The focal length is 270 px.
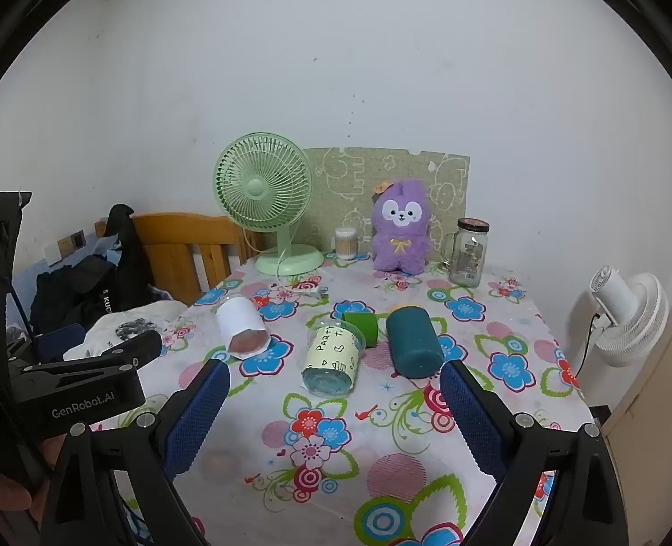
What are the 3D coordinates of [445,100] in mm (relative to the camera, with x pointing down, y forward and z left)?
(-428, 536, -268)

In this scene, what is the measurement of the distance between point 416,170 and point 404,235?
0.181 metres

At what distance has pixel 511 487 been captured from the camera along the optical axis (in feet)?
0.127

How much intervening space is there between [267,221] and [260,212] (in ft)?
0.086

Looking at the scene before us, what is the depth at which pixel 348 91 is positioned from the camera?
583mm

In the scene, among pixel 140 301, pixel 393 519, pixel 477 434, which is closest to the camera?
pixel 477 434

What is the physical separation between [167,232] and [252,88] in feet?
1.887

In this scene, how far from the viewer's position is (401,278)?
0.608 m

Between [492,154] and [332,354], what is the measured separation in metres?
0.616

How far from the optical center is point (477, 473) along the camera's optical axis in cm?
19.5

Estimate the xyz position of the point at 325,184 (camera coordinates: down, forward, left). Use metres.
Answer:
(-0.237, 0.704, 0.029)

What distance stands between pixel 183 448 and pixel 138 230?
44.54 inches

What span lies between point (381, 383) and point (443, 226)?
0.482 meters

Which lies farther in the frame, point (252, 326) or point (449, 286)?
point (449, 286)

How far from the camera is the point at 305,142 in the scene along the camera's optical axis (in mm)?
665

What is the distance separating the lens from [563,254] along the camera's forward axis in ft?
1.933

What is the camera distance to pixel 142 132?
0.744 metres

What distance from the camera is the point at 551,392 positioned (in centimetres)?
26.9

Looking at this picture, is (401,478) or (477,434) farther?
(401,478)

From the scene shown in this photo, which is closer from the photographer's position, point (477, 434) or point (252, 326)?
point (477, 434)

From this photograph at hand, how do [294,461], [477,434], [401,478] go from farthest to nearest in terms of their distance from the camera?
[294,461] > [401,478] > [477,434]

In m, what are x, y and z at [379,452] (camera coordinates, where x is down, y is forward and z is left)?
(0.185, 0.236, -0.045)

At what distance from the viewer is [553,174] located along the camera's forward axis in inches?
20.56
